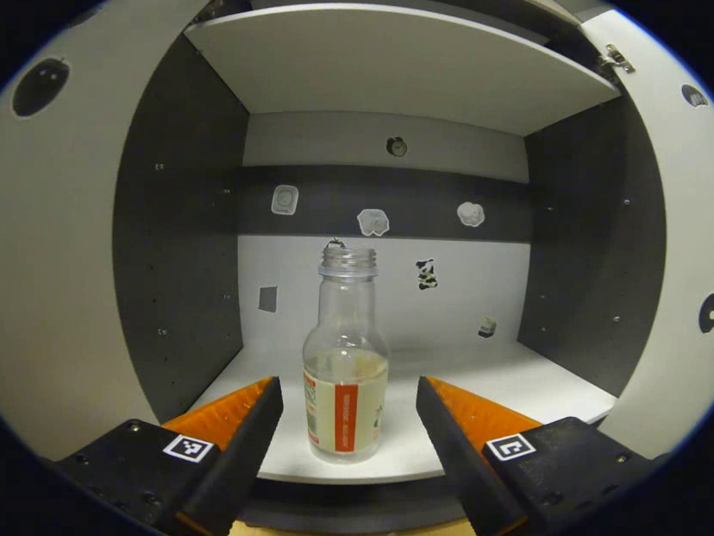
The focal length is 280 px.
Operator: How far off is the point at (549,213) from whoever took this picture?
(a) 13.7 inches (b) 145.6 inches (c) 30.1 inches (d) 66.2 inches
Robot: (a) 13.7 inches
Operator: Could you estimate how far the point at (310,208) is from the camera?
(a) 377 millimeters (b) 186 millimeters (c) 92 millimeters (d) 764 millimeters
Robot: (a) 377 millimeters
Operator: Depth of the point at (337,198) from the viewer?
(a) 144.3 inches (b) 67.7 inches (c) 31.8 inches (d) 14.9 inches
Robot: (d) 14.9 inches
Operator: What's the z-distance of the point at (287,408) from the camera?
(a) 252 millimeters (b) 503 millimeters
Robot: (a) 252 millimeters
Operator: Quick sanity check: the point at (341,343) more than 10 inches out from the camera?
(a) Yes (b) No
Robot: (b) No
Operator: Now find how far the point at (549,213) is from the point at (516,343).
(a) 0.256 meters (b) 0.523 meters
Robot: (a) 0.256 meters
